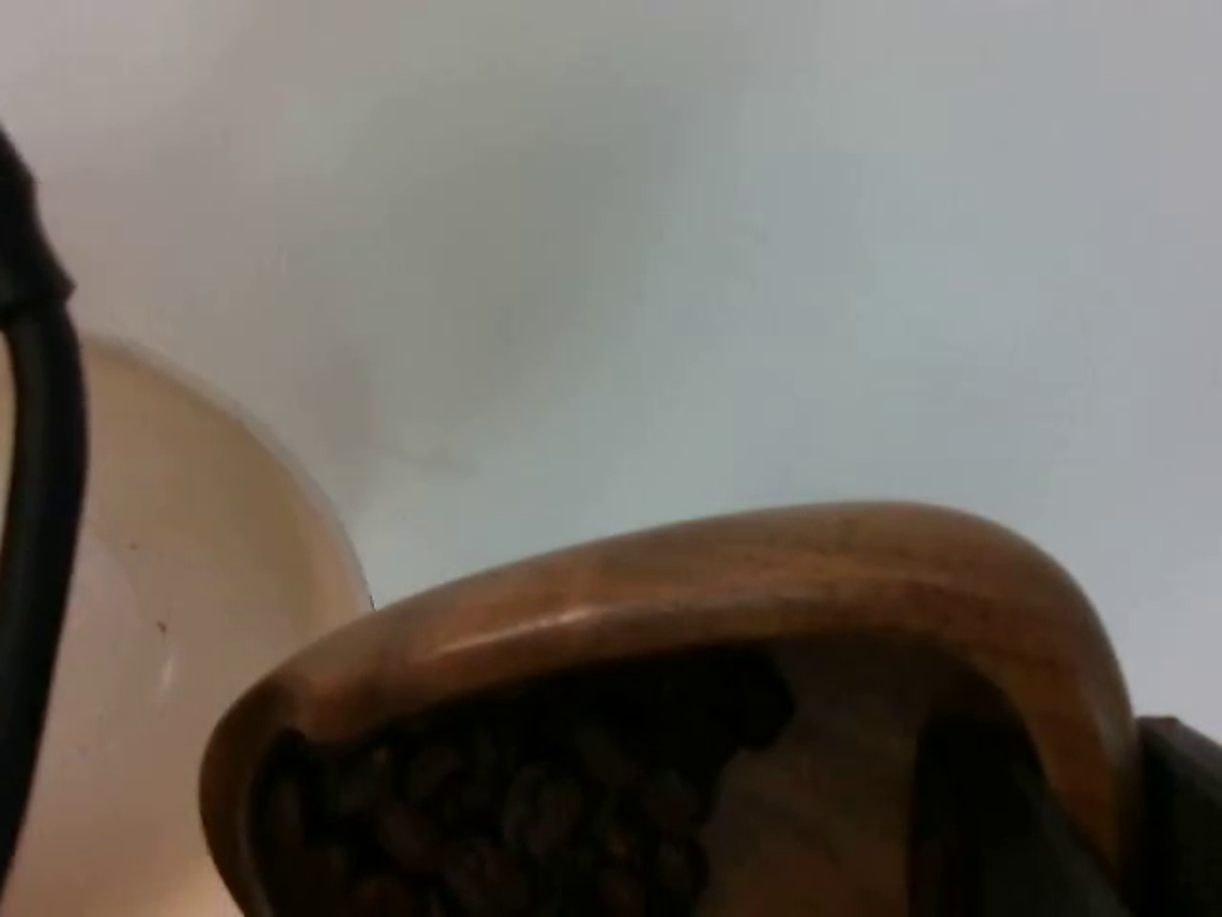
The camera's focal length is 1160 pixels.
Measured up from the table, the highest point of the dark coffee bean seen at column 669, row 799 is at 23 cm.
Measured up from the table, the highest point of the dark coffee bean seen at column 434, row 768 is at 22 cm.
